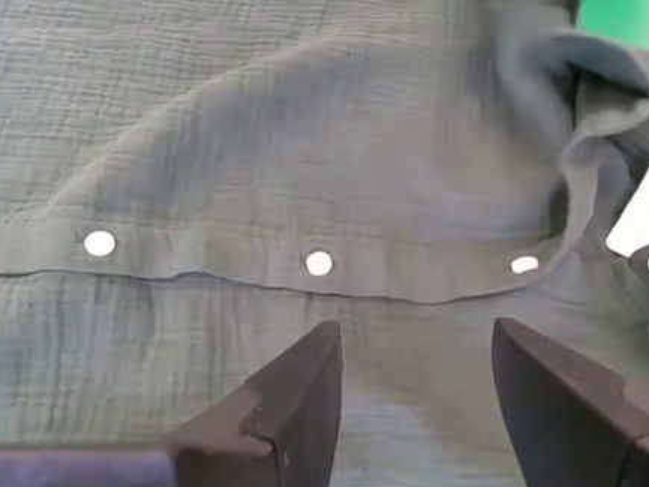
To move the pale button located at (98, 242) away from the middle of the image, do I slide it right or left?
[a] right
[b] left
[b] left
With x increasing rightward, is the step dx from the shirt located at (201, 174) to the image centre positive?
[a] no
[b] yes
[b] yes
